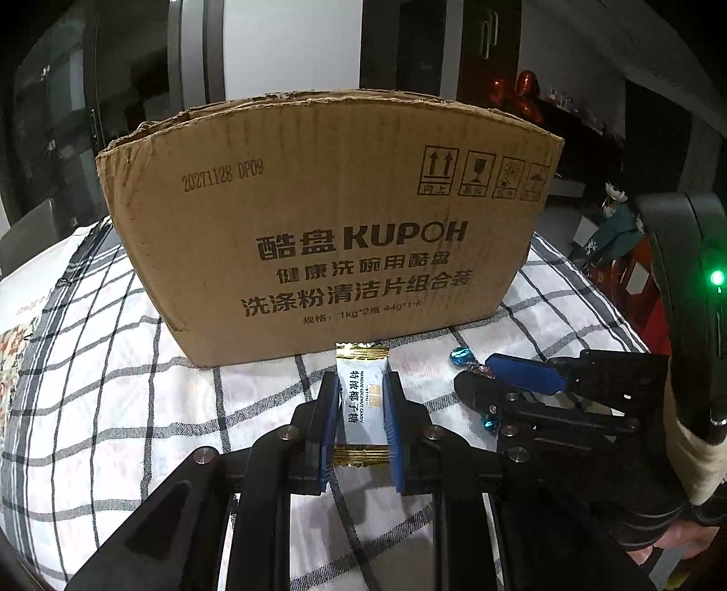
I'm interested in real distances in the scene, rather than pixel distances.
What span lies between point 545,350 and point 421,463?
17.8cm

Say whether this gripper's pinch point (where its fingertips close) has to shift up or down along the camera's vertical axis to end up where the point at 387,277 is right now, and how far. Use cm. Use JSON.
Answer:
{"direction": "up", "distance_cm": 5.2}

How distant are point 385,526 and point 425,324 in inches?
5.14

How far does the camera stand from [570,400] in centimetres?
15.4

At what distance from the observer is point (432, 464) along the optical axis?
69 millimetres

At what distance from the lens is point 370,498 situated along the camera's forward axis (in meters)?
0.119

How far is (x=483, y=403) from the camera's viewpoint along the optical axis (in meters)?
0.126

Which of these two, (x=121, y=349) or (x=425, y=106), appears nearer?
(x=425, y=106)

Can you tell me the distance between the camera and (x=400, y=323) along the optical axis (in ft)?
0.592

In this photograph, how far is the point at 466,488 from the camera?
0.179 ft

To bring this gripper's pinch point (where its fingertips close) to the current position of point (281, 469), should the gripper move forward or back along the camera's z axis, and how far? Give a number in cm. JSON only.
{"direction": "back", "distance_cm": 6.8}

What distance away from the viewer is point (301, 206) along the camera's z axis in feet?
0.342

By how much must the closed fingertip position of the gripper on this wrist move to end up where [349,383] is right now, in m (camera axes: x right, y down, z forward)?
(-0.004, -0.003, -0.011)

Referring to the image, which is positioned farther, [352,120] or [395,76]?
[395,76]

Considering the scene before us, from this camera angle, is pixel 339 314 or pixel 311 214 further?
pixel 339 314

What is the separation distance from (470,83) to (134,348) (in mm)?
2614

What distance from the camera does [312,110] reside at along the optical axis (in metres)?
0.077

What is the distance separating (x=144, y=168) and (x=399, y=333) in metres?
0.174

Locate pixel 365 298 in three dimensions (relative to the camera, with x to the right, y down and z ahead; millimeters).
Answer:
(3, -6, 154)

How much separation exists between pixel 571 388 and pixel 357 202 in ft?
0.489

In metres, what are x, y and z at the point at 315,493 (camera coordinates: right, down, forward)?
(-0.012, 0.051, 0.065)

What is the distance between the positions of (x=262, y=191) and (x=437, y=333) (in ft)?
0.505

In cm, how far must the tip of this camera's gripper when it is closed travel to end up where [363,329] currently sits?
5.0

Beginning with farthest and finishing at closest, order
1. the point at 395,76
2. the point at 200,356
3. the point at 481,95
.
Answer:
the point at 395,76 > the point at 481,95 > the point at 200,356

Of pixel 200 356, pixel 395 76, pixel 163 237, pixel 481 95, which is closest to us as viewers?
pixel 163 237

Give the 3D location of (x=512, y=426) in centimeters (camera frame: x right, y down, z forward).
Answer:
(6.0, 4.6, 9.1)

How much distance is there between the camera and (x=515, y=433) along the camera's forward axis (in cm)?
8.7
